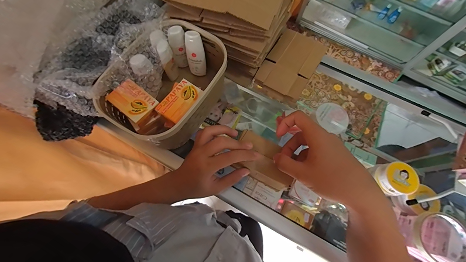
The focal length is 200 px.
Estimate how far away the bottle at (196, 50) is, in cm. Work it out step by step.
Edges: (192, 30), (198, 76)
Actual size ≈ 9.4 cm
Apparent size = √((198 − 192)² + (76 − 30)²) = 46 px
Depth = focal length × actual size / apparent size = 200 × 9.4 / 46 = 40.9 cm
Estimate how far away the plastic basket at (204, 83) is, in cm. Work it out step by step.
Edges: (199, 27), (129, 133)
Actual size ≈ 23.4 cm
Apparent size = √((199 − 129)² + (133 − 27)²) = 127 px
Depth = focal length × actual size / apparent size = 200 × 23.4 / 127 = 36.9 cm
